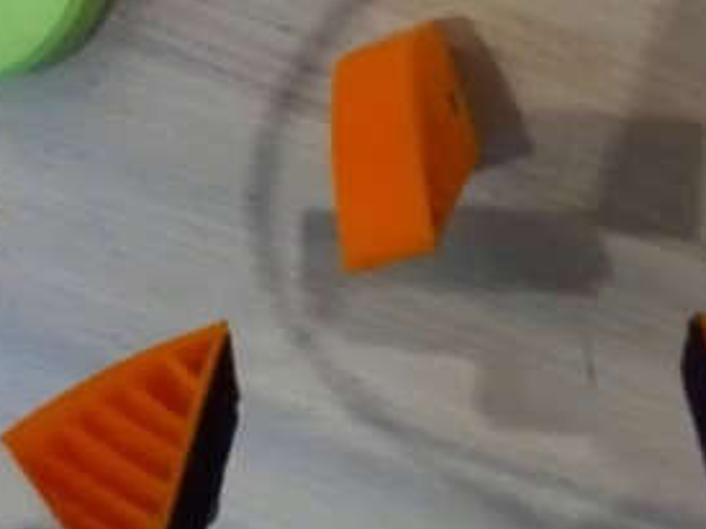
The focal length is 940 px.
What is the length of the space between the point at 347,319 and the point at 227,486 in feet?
0.261

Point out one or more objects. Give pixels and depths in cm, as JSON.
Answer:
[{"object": "orange ribbed wedge", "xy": [394, 139], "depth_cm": 18.9}]

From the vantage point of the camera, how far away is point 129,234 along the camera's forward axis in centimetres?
30.4

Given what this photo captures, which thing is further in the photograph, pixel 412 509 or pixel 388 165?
pixel 412 509

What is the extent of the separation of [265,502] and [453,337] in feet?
0.306

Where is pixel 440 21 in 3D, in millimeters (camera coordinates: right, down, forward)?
(24, -67, 260)

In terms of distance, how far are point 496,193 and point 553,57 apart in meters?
0.042

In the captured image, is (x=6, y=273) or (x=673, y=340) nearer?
(x=673, y=340)

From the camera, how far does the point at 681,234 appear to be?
0.264 meters

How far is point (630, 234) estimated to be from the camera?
0.267 metres

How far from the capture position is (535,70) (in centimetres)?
25.9

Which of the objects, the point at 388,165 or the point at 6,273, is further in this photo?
the point at 6,273

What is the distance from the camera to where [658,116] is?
0.837 feet

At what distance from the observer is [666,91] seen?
0.828 feet

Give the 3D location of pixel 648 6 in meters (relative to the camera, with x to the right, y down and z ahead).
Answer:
(0.079, -0.069, 0.247)

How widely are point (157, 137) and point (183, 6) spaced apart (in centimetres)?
4.0

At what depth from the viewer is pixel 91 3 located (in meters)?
0.271

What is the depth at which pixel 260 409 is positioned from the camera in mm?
315
